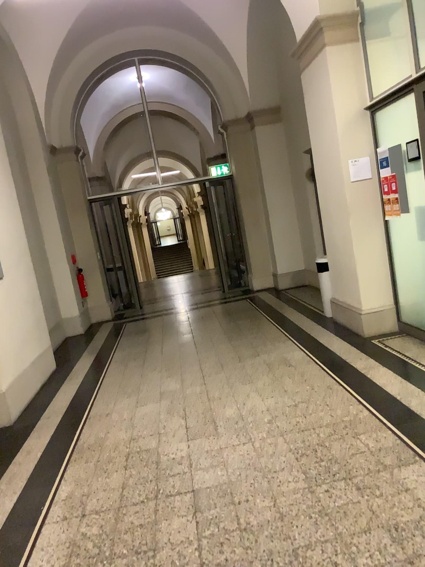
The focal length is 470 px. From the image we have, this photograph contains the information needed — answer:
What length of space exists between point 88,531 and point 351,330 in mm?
3412

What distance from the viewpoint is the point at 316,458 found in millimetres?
2633

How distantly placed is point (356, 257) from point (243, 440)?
2.44 metres

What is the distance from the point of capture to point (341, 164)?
457 centimetres

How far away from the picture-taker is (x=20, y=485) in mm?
2918

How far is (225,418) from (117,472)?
85 centimetres

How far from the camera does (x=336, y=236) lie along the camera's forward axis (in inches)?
192

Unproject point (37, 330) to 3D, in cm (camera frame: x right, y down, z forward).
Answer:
(-184, 56, 498)

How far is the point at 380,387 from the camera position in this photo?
3.41 meters

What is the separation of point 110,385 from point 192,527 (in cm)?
244

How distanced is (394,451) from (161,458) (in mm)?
1375

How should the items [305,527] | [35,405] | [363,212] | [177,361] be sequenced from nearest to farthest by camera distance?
[305,527] → [35,405] → [363,212] → [177,361]

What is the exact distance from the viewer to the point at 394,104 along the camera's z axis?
395 centimetres

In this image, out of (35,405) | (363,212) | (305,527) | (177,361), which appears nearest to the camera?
(305,527)

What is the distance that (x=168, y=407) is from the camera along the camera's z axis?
3.75 m

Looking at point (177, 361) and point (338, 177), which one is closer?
point (338, 177)

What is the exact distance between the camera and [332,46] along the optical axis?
14.4 ft

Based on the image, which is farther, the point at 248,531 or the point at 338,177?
the point at 338,177

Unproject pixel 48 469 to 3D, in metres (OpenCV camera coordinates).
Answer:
(-1.06, 1.25, 3.07)

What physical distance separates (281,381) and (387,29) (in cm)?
330

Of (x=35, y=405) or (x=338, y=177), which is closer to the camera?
(x=35, y=405)

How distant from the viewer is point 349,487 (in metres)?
2.32

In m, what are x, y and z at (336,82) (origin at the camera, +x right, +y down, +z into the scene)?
(1.18, -1.85, 4.47)
